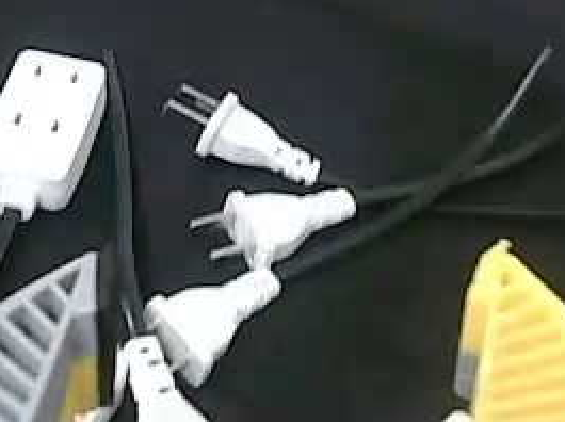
How far are pixel (389, 3) and pixel (301, 359) from each other (millimeters)?
168 millimetres

How much distance separates the camera from the plugs at pixel (269, 224) (millimeters)?
287 millimetres

How far does the camera sit from pixel (97, 62) (millimeters)?
331 millimetres

Estimate the distance between the camera and pixel (389, 3). Give it in millimeters.
385 millimetres

Depth comparison between pixel (282, 190) and pixel (171, 346): which is farther?
Pixel (282, 190)

Work out which of pixel (301, 359) and pixel (517, 173) is closer to the camera.
Pixel (301, 359)

